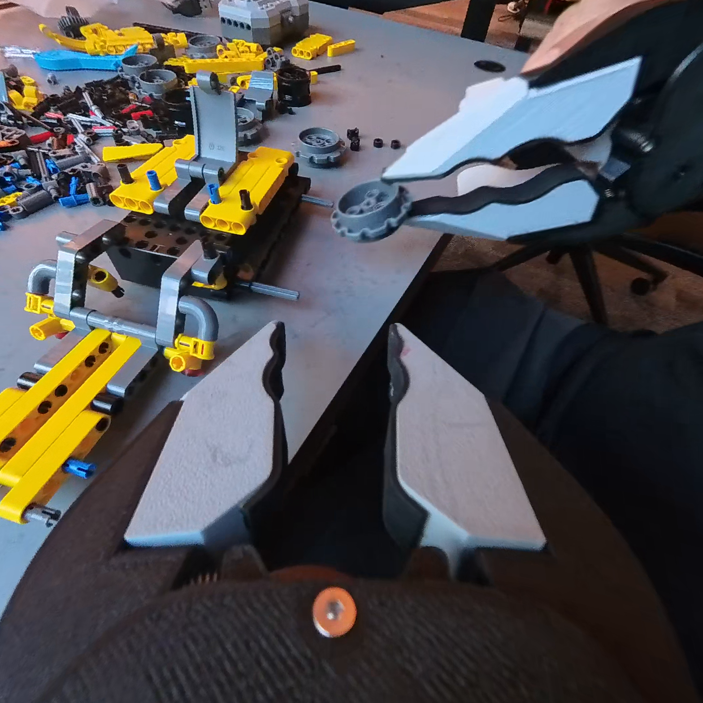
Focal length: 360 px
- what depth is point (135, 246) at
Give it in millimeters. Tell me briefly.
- The range from the camera to point (135, 246) is 166 millimetres.
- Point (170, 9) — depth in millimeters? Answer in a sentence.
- The distance between the camera and point (170, 9) comes out to 436 millimetres.
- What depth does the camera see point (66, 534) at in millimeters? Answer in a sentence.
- The distance between the camera and point (66, 534) comes out to 60 millimetres.
